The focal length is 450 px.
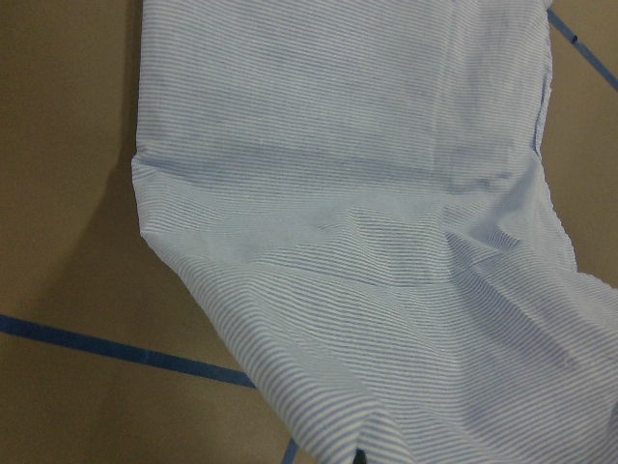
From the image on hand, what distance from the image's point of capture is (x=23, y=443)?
0.275 meters

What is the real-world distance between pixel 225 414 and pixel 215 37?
0.843 ft

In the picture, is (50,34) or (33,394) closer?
(50,34)

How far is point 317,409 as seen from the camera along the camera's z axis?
138 mm

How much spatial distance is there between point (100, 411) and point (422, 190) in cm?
27.5

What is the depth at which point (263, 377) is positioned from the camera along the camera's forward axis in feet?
0.506

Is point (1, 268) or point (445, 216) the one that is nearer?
point (1, 268)

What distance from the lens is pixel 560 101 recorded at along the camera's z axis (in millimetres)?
442

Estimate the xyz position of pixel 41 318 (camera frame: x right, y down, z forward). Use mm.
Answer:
(-162, 51, 270)

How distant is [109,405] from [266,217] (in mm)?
161

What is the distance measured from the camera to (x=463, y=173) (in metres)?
0.370

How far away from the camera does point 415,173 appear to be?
34.6 centimetres

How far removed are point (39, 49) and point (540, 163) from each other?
41.4cm

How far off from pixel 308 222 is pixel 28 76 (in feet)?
0.588

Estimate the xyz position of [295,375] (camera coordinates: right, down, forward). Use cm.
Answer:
(-0.4, 4.7, 14.9)

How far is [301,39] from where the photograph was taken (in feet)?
0.954

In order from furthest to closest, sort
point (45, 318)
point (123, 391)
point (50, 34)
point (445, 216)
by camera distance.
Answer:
point (445, 216) → point (123, 391) → point (45, 318) → point (50, 34)

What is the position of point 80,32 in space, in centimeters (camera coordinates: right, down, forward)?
(-13.1, -11.6, 25.6)

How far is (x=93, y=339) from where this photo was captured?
0.284 m

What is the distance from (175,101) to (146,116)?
0.019 meters

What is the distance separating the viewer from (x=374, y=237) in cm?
28.9

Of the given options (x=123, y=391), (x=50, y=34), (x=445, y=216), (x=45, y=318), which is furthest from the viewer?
(x=445, y=216)

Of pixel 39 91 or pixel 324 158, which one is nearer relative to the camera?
pixel 39 91
